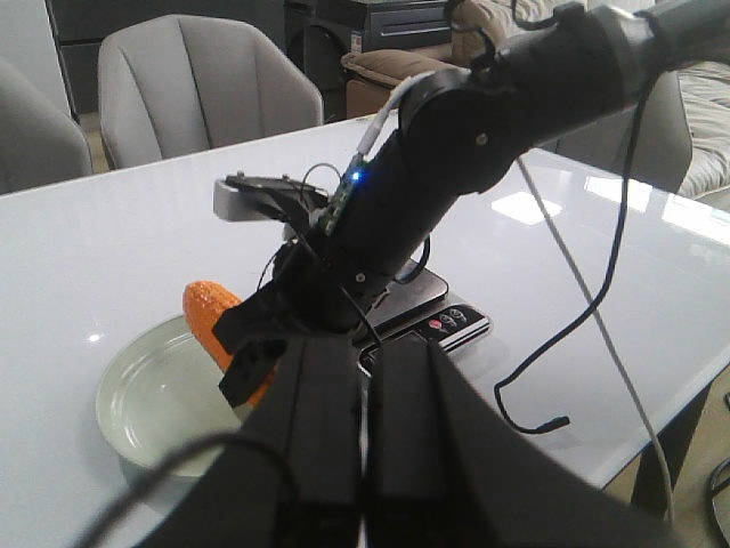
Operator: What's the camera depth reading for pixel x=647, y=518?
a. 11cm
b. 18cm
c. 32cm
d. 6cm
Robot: d
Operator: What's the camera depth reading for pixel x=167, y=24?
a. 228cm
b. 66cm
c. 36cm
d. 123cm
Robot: d
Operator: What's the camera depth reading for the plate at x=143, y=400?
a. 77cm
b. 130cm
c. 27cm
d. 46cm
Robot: d
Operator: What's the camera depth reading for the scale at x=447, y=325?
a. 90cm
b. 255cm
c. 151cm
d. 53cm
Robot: d
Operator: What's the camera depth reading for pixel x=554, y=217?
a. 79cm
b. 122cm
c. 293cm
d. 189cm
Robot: a
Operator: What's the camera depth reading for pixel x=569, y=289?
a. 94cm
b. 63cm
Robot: b
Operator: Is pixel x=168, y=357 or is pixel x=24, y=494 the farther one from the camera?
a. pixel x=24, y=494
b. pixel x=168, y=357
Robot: b
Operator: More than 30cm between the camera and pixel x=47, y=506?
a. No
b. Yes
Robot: b
